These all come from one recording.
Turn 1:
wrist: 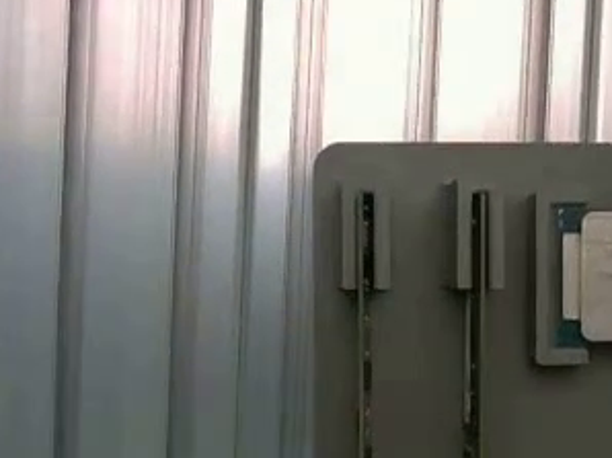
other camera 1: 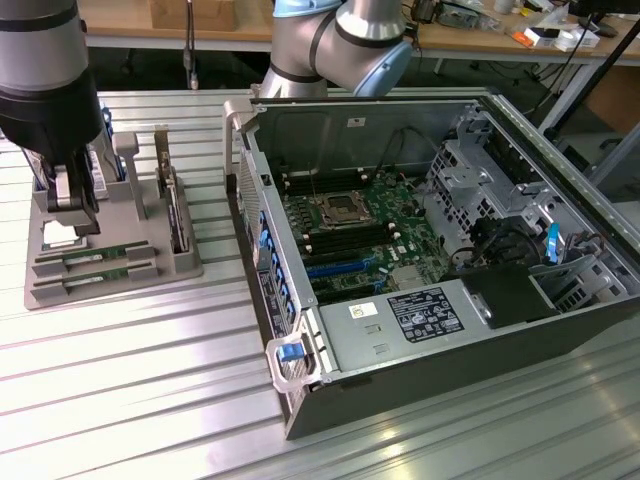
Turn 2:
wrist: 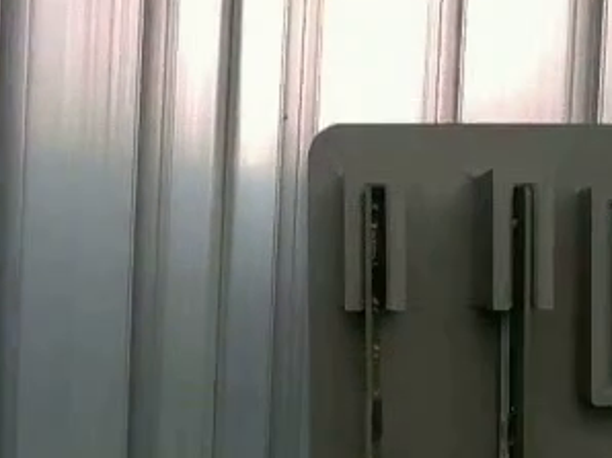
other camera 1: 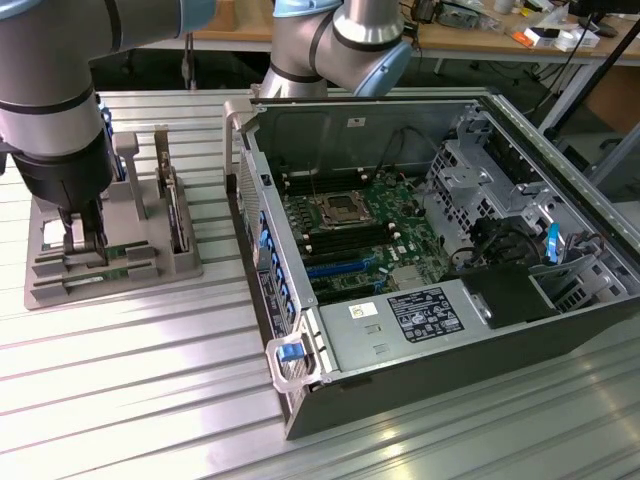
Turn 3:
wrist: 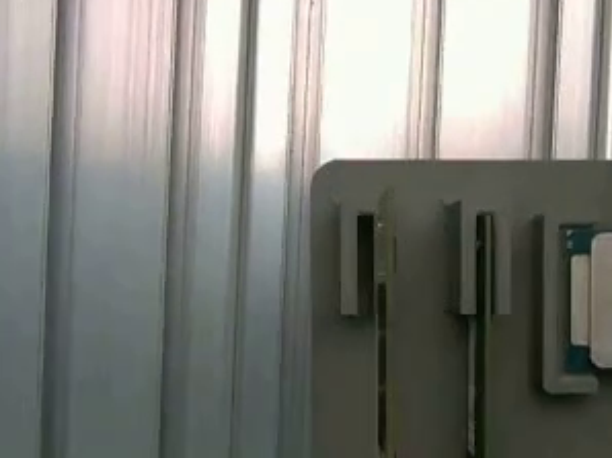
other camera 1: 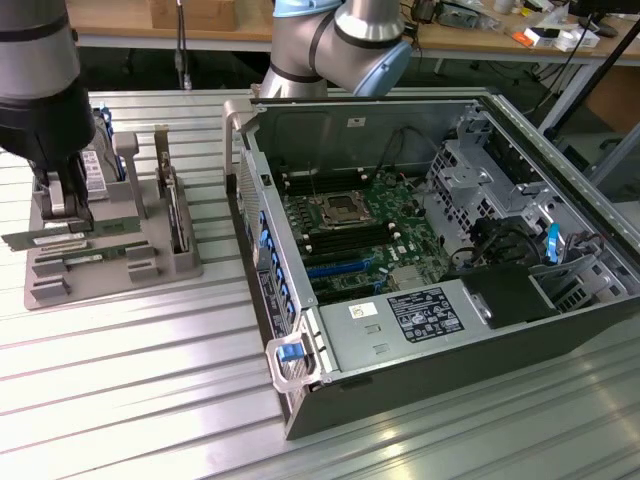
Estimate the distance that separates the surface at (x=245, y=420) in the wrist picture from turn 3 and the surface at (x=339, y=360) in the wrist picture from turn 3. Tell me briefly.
About 0.039m.

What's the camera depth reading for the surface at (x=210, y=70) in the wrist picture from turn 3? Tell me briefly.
About 0.277m from the camera.

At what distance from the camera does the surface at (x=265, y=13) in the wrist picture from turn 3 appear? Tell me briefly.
Close to 0.278m.

